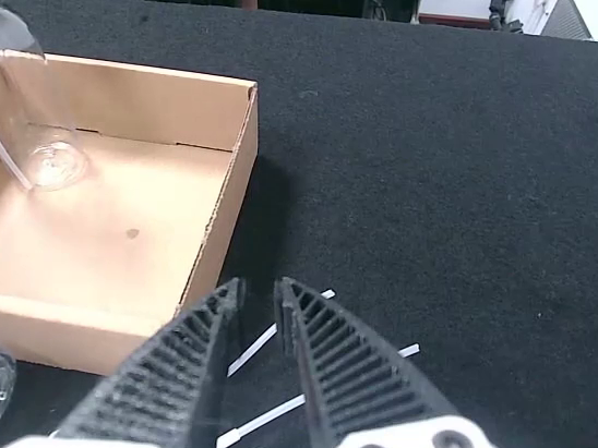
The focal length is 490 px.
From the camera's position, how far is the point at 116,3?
438 mm

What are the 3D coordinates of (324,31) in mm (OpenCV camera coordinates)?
(22, -163, 416)

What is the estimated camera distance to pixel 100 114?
313 mm

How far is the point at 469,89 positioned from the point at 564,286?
0.169m

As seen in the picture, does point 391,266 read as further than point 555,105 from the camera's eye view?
No

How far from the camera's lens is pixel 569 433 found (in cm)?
22.0

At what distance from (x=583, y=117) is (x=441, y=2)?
1.657 m

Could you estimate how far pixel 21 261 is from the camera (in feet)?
0.867

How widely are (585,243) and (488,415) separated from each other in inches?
4.85

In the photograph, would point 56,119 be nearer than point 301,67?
Yes

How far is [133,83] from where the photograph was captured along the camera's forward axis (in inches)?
11.46

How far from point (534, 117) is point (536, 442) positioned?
22.7 cm

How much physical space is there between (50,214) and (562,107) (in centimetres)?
35.2

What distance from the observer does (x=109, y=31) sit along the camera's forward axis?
0.409 m

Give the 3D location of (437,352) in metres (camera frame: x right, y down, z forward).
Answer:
(0.067, 0.062, 0.242)

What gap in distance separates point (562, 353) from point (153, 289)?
205mm

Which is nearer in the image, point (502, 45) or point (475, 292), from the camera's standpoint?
point (475, 292)

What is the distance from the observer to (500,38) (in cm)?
41.9

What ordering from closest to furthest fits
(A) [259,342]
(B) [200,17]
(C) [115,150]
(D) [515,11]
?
(A) [259,342], (C) [115,150], (B) [200,17], (D) [515,11]

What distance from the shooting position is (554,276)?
0.893 feet

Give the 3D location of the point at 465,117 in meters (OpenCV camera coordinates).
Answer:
(0.118, -0.076, 0.352)

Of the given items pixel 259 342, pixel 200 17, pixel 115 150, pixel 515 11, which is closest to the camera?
pixel 259 342

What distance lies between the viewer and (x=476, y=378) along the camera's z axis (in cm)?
23.5
